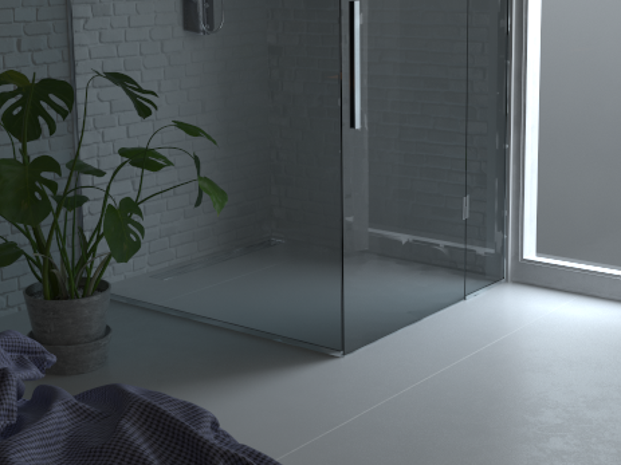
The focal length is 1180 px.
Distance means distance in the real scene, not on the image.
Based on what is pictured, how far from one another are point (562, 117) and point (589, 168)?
0.79 feet

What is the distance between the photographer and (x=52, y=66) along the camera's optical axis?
4.83 m

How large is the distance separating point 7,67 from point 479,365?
216 cm

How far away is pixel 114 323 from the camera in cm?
471

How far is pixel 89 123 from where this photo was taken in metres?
4.91

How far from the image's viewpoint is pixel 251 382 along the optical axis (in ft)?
13.3

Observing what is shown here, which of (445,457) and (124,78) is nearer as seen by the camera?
(445,457)

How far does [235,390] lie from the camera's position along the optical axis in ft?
13.1

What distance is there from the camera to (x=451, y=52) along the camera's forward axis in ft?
15.1

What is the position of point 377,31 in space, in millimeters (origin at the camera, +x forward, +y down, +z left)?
(4178, -716, -239)

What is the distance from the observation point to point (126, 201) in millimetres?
3934

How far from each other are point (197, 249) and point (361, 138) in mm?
874

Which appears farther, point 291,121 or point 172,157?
point 172,157

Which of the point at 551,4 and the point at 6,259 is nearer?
the point at 6,259

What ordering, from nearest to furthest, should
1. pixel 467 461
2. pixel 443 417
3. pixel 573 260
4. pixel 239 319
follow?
pixel 467 461 < pixel 443 417 < pixel 239 319 < pixel 573 260

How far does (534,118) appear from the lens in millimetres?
5024

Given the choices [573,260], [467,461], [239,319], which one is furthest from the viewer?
[573,260]

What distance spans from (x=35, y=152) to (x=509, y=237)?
2.03m

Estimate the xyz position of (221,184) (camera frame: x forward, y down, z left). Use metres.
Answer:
(4.50, -0.18, 0.34)

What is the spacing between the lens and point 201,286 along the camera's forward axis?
4.68 meters

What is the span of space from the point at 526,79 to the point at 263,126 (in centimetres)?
128

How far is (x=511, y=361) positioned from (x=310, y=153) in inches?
40.4

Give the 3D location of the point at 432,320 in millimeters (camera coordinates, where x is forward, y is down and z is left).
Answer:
(4678, 346, -480)
